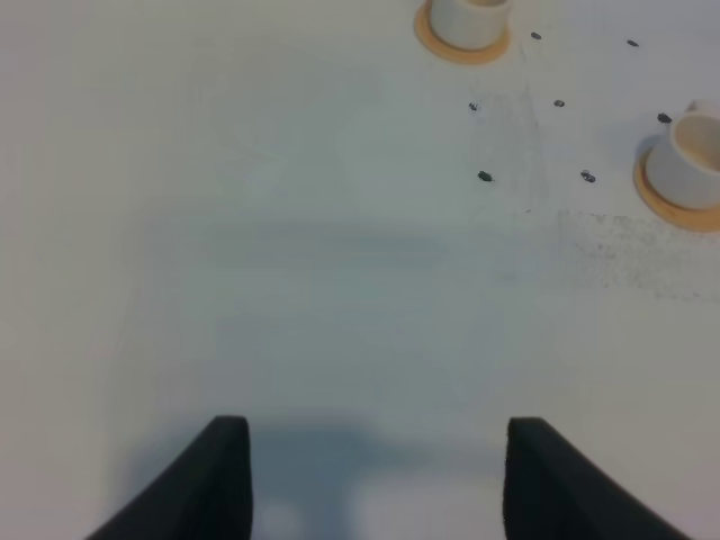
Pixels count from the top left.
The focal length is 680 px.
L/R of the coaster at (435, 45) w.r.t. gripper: right
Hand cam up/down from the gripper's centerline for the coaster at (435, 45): up
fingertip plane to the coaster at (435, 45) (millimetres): 401
